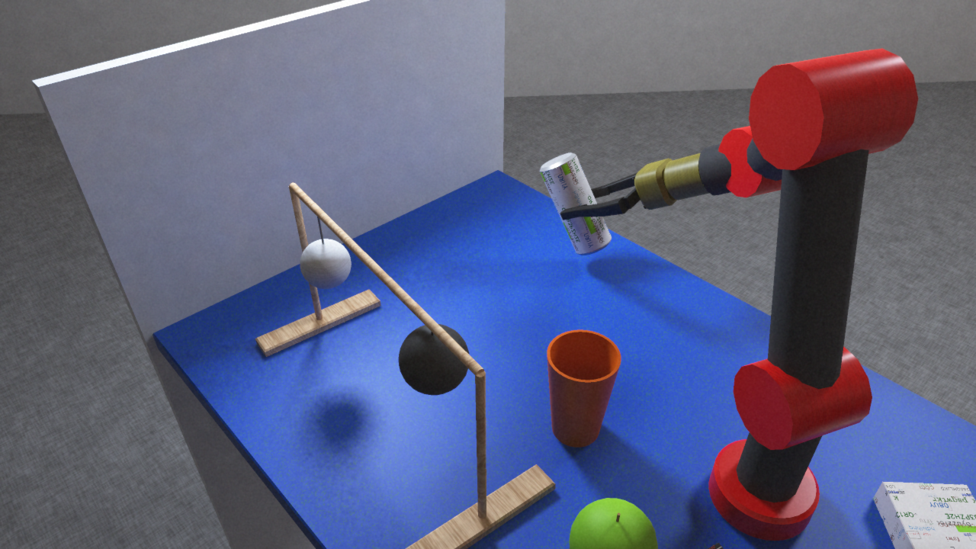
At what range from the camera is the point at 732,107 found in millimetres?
3097

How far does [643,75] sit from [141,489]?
2.586 meters

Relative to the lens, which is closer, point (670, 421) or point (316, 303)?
point (670, 421)

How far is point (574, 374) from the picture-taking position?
75.7 centimetres

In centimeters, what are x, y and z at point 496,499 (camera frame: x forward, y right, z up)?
(68.6, 0.8, -22.0)

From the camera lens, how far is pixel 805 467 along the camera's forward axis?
63.3 cm

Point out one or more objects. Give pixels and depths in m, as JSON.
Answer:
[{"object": "can", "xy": [573, 194], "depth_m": 0.928}, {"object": "cup", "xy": [577, 396], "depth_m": 0.688}]

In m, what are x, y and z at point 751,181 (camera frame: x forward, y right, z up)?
(0.742, 0.278, 0.098)

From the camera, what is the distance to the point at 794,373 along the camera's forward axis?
0.570m

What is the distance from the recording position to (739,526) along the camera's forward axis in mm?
665

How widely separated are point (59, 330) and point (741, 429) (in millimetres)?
1917

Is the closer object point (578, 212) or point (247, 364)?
point (247, 364)

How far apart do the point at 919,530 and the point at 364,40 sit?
815 mm

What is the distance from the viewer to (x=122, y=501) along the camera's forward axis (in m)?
1.546

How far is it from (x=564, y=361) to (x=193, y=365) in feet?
1.473

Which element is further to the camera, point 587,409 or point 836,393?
point 587,409

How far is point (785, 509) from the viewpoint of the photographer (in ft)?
2.133

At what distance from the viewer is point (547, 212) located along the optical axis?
1.106 metres
